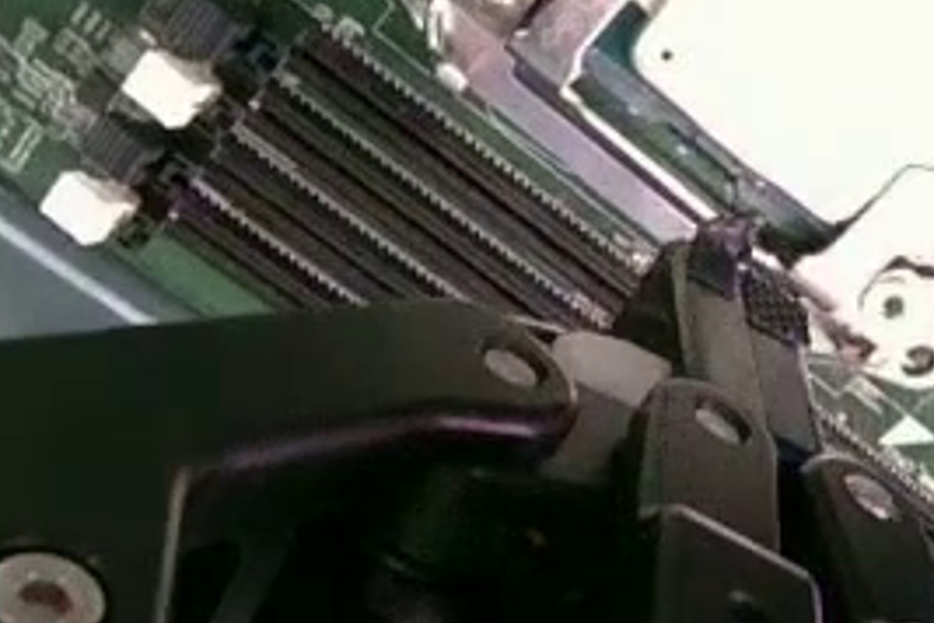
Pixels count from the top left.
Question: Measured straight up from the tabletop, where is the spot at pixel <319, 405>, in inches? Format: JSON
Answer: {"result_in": 3.5}

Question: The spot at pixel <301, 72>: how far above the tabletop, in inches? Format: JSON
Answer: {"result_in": 0.0}

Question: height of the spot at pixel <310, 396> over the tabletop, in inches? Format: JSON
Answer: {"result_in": 3.5}

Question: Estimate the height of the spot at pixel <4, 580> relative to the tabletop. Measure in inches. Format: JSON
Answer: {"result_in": 4.6}

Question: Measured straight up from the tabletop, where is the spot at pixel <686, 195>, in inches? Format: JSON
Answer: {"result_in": 0.0}

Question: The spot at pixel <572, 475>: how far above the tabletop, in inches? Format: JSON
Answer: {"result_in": 3.1}

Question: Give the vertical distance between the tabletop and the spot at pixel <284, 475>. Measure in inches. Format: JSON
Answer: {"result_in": 3.8}

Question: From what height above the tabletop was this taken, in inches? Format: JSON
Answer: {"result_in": 6.8}

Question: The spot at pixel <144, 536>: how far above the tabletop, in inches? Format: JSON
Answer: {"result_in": 4.3}

